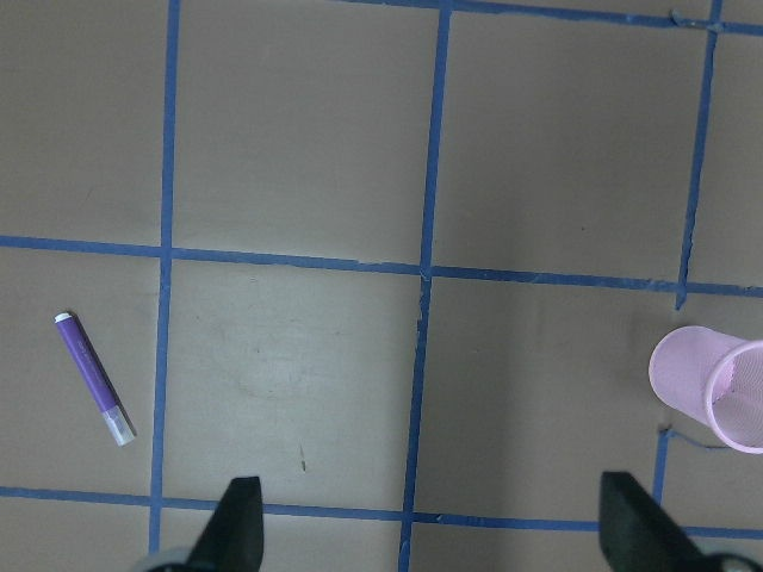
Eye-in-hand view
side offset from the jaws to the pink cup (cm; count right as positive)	23.8
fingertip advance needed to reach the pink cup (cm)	27.2
